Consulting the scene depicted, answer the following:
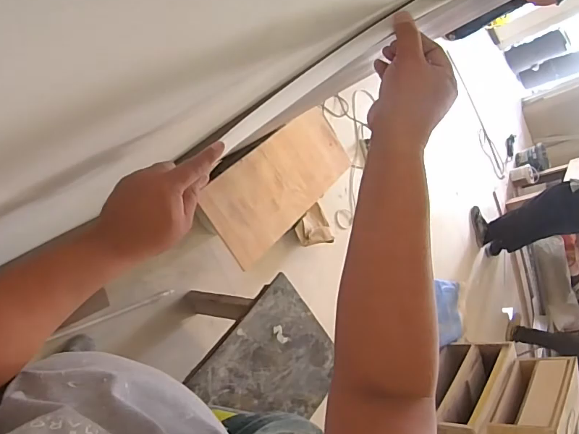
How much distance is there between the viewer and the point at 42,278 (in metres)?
0.341

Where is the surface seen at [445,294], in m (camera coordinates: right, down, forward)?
(0.911, 0.408, 2.406)

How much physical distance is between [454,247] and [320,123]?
61.42 inches

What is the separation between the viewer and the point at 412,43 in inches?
14.67

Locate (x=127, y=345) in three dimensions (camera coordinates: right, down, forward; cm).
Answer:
(-53.2, 43.6, 137.6)

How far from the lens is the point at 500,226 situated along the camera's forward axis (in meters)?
2.973

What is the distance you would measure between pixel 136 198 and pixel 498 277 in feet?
10.448

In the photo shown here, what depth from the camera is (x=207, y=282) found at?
4.950 ft

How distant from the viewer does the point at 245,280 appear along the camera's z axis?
64.87 inches

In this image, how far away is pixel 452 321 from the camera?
2.439 m

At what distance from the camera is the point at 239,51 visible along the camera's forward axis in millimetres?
320

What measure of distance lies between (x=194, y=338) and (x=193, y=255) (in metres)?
0.296

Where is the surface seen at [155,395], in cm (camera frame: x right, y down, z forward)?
(-11.6, 16.3, 36.8)

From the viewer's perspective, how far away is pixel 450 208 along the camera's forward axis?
268.2 cm

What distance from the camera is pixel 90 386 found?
1.106 ft
